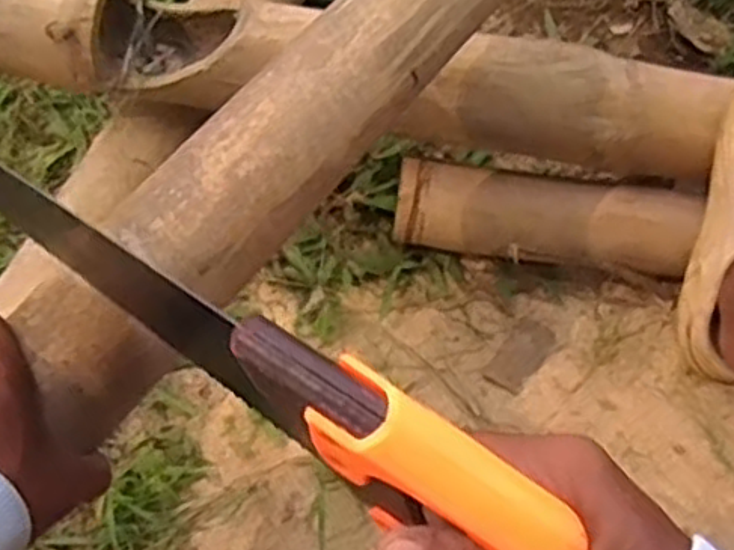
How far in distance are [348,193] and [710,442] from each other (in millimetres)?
355

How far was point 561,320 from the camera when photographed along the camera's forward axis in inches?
30.70

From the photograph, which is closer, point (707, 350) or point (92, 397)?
point (92, 397)

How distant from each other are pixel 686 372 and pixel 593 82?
0.25 metres

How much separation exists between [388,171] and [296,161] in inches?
12.63

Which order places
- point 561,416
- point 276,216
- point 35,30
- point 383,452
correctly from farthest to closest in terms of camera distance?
point 561,416 → point 35,30 → point 276,216 → point 383,452

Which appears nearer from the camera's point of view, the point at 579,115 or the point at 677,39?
the point at 579,115

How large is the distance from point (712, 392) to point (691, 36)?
0.35 meters

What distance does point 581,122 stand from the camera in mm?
713

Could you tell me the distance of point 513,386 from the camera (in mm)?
745

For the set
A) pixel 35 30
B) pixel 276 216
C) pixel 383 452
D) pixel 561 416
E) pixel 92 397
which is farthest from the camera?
pixel 561 416

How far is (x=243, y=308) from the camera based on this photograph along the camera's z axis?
2.557ft

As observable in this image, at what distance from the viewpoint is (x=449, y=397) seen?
73.3cm

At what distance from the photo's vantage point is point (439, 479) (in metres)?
0.32

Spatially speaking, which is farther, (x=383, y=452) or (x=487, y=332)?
(x=487, y=332)

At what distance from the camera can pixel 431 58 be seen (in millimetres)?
550

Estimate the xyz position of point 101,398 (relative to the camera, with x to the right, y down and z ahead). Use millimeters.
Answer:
(-128, 60, 452)

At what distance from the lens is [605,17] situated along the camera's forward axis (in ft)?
2.89

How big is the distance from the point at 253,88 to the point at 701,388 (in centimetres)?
44.7

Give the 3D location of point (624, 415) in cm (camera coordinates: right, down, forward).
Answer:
(20.3, 11.1, 73.4)

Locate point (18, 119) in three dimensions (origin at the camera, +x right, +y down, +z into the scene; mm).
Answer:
(-312, -139, 832)

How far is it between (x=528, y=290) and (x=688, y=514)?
21.7cm

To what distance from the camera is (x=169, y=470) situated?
67.9cm
